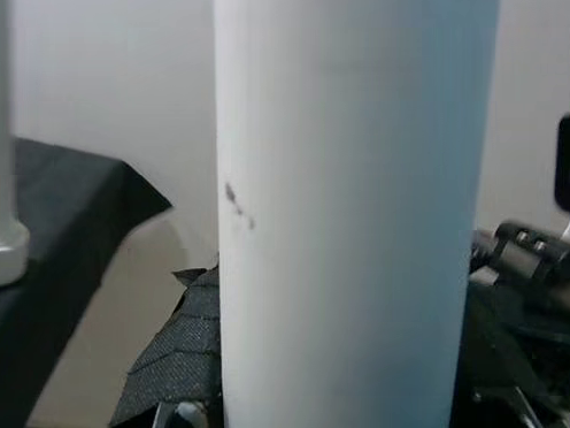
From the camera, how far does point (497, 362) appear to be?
6.7 cm

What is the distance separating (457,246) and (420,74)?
0.073 feet

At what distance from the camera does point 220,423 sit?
0.201 ft

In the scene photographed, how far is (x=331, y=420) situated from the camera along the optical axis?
5.5cm

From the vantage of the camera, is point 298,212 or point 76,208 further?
point 76,208

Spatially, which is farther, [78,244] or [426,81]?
[78,244]

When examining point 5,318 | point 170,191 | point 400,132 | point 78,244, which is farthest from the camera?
point 170,191

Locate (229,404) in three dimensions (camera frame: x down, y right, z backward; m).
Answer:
(0.025, -0.007, -0.060)

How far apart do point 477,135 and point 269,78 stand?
2.8 centimetres

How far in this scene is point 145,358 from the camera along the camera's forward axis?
2.64 inches

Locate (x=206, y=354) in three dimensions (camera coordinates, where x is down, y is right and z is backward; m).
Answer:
(0.020, -0.011, -0.066)

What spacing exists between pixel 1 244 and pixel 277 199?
1.451 feet

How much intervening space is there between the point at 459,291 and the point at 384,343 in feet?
0.045

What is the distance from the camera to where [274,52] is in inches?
2.15

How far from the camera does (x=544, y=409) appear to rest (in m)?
0.062

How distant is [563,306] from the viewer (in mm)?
146

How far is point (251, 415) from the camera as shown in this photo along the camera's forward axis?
0.058 meters

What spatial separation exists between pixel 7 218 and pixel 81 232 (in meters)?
0.144

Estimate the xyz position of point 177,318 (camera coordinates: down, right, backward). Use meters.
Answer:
(0.016, -0.017, -0.073)

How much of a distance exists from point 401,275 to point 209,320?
0.031 meters

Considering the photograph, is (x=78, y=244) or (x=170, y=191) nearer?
(x=78, y=244)

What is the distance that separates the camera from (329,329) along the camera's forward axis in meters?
0.054

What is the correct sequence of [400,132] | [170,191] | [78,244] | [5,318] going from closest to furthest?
1. [400,132]
2. [5,318]
3. [78,244]
4. [170,191]
